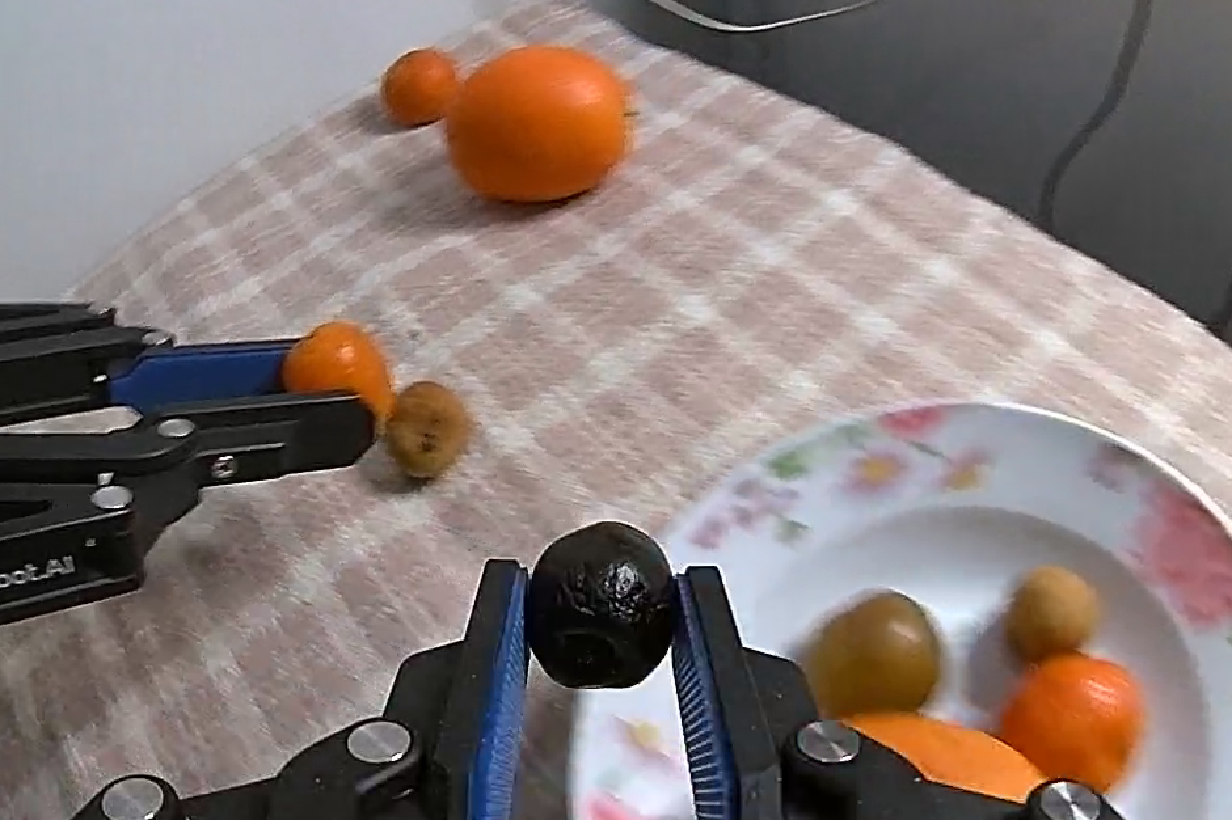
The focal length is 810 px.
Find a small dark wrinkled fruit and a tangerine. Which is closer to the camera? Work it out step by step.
Small dark wrinkled fruit: at (599, 605), depth ≈ 11.1 cm
Tangerine: at (337, 356), depth ≈ 18.2 cm
Comparison: 11.1 < 18.2
Closer to the camera: small dark wrinkled fruit
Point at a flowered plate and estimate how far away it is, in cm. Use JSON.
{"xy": [1228, 591], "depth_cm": 15.2}
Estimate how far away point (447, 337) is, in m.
0.287
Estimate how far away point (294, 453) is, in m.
0.168
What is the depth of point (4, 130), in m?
0.302
